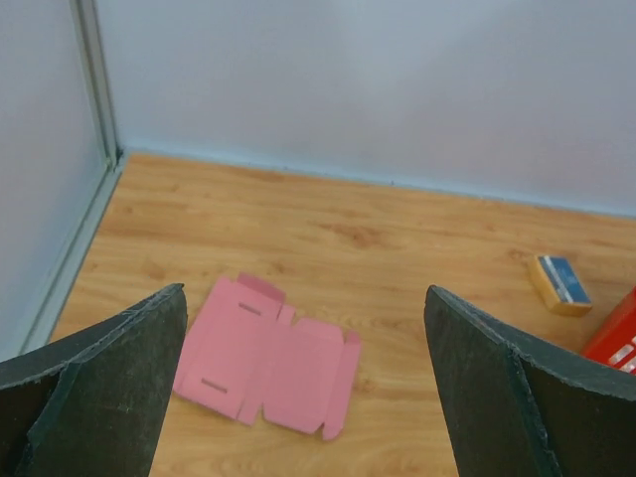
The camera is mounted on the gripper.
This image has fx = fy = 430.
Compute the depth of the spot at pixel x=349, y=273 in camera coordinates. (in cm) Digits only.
70

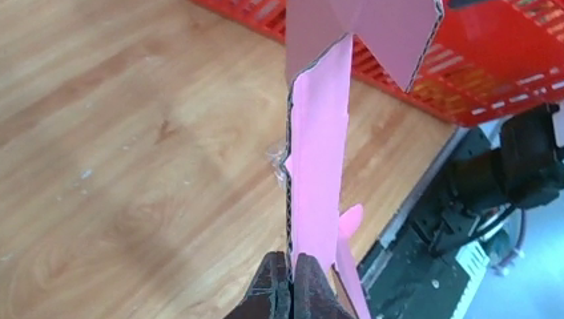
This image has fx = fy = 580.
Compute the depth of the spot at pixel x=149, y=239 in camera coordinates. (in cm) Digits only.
42

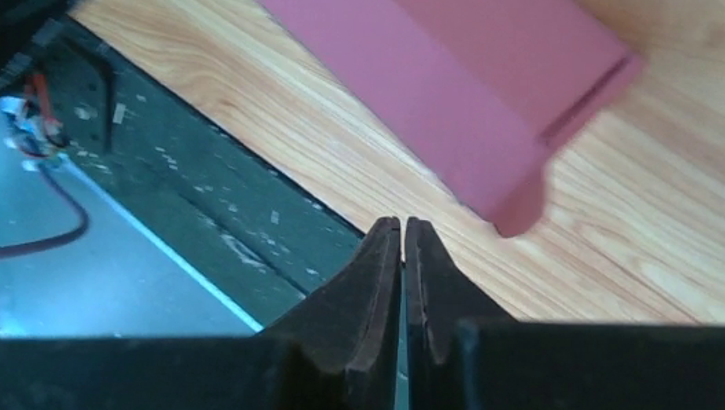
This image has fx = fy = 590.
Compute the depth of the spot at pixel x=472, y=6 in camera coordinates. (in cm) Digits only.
15

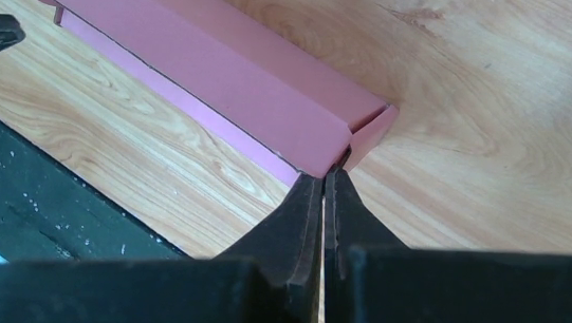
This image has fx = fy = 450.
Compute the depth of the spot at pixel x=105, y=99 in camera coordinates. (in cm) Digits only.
30

